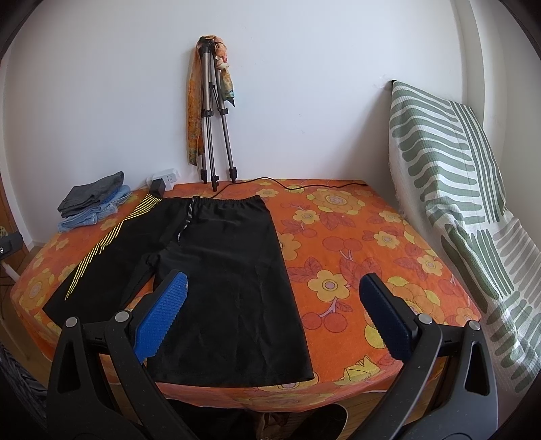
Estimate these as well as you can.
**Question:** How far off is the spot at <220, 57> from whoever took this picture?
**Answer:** I'd say 46.2 centimeters.

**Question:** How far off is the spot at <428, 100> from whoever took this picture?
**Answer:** I'd say 51.1 centimeters.

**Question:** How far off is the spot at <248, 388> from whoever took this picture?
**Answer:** I'd say 17.3 centimeters.

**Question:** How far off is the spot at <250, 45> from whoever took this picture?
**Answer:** I'd say 50.1 centimeters.

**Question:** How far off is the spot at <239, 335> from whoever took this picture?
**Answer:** I'd say 23.9 centimeters.

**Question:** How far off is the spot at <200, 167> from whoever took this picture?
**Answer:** I'd say 68.4 centimeters.

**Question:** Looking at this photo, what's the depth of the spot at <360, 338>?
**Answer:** Maybe 22.7 centimeters.

